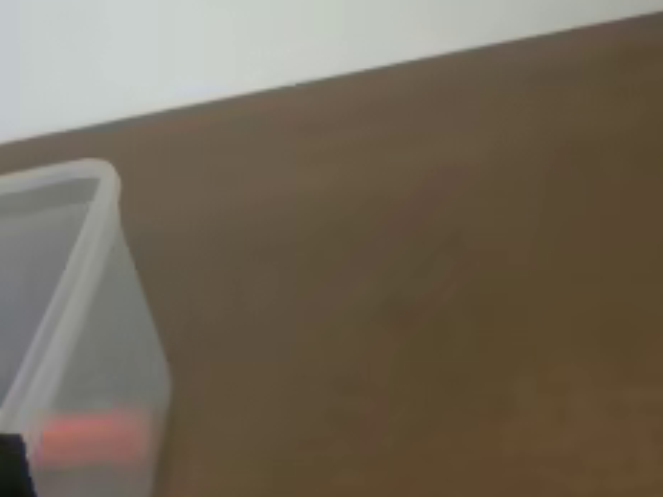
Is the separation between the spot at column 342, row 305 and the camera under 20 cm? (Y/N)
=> N
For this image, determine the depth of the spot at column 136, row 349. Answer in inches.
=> 14.1 in
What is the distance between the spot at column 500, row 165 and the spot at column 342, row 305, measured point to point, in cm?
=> 12.3 cm
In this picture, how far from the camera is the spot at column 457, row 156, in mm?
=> 498 mm
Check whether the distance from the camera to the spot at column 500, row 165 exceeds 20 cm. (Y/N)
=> Y
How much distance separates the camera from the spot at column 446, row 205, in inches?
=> 18.2 in
